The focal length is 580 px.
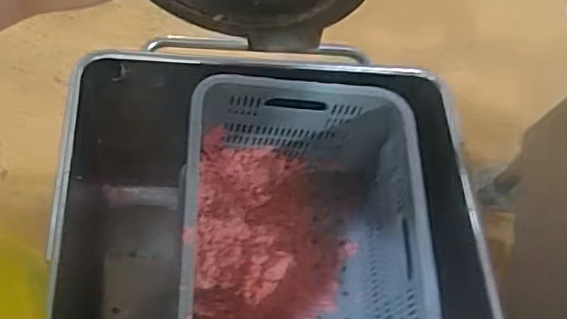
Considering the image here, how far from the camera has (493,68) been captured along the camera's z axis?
1.87 m

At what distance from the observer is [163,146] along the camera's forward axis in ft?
4.01

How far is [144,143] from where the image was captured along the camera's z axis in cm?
121.1

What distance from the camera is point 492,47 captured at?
6.274ft

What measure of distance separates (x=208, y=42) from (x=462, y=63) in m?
1.09

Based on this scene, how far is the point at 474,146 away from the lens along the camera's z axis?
1.81 m

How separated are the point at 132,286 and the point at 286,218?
42.5 cm

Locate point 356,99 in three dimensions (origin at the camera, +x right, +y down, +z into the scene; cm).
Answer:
(11.5, -9.8, 99.4)

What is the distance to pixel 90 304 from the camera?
4.059 feet

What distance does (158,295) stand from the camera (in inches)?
50.27

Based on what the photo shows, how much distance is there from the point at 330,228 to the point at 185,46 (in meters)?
0.44

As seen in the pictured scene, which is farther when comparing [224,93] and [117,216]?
[117,216]

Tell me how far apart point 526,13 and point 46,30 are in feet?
4.83

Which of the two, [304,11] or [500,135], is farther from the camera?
[500,135]

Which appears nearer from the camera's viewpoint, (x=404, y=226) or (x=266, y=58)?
(x=404, y=226)

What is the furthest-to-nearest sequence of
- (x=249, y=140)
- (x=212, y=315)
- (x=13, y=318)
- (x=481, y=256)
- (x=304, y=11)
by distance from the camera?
(x=249, y=140) → (x=212, y=315) → (x=481, y=256) → (x=304, y=11) → (x=13, y=318)

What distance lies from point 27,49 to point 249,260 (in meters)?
1.07

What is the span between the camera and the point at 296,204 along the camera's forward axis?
1.12 m

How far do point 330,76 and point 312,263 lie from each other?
13.41 inches

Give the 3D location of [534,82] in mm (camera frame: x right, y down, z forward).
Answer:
(709, -221, 1814)

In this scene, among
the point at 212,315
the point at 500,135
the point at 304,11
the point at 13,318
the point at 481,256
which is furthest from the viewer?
the point at 500,135

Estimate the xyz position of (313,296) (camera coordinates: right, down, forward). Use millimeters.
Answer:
(48, 244, 1051)

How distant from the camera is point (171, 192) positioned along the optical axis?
1.36 meters
